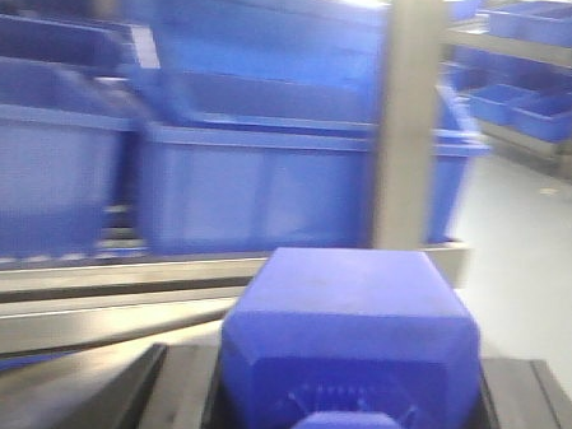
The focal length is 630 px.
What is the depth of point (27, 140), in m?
0.648
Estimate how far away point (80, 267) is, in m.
0.685
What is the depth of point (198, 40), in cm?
103.6
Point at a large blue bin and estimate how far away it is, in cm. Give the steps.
Position in the image: (350, 346)
Edge pixels: (229, 403), (477, 403)
Span in pixels = 477 − 229 = 248 px
Real span ≈ 3.9 cm
Distance from the camera = focal length × real span ÷ span in pixels = 630 × 3.9 ÷ 248 = 9.9 cm
